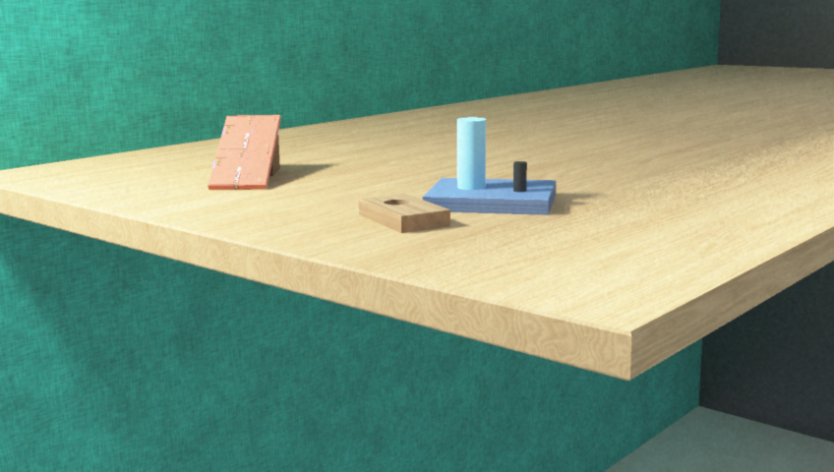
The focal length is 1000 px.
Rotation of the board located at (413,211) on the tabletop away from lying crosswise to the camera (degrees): 62
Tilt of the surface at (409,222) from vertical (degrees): 0
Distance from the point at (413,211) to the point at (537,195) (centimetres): 13
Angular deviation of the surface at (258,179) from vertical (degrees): 62
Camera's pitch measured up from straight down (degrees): 76
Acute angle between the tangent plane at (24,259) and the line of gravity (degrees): 0
